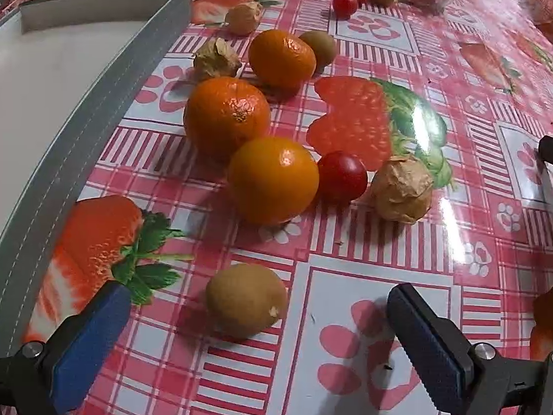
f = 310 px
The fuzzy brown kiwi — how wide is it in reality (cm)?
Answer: 2.8 cm or so.
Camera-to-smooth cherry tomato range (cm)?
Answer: The depth is 12.3 cm.
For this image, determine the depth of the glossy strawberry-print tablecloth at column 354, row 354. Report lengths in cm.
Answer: About 10.0 cm.
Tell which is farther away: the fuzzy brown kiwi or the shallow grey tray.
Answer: I'd go with the shallow grey tray.
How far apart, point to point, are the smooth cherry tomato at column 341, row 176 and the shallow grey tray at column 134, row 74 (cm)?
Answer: It's about 12.7 cm.
